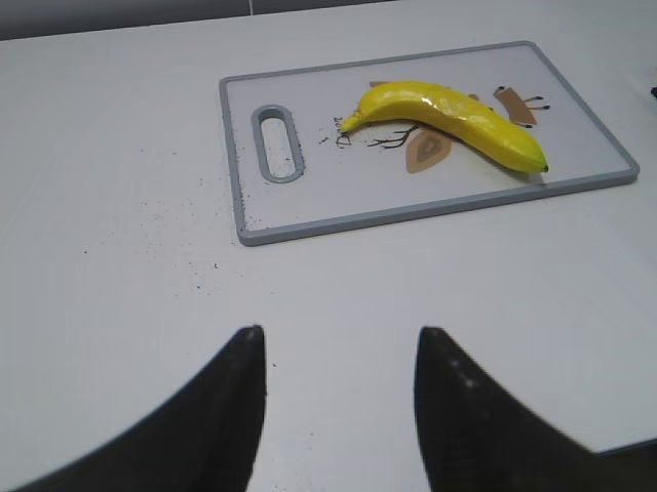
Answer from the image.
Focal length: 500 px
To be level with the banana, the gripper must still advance 0.37 meters.
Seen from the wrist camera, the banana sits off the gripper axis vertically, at 0.02 meters up.
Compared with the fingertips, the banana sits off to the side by 0.09 meters right.
